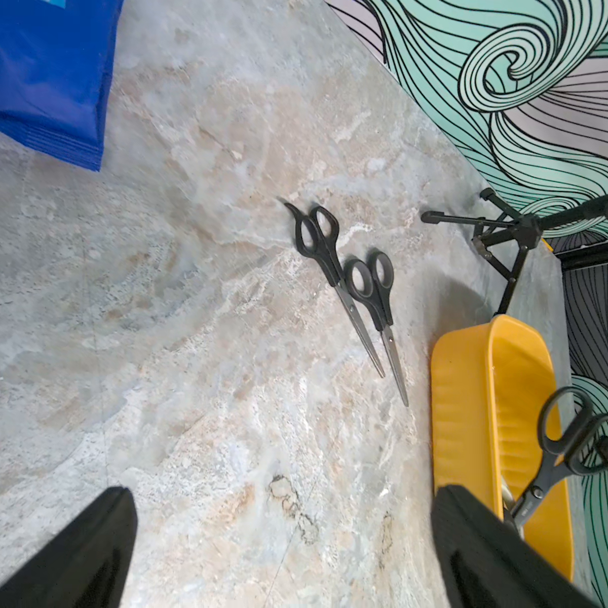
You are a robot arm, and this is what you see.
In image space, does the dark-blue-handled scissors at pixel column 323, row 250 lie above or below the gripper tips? above
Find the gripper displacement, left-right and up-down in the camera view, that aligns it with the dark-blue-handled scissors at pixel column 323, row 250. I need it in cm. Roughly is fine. right 3; up 0
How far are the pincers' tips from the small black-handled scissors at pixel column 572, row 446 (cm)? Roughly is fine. 35
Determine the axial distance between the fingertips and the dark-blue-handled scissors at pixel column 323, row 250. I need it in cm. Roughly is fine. 21
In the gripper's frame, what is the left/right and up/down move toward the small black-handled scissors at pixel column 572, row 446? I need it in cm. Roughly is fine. right 27; down 16
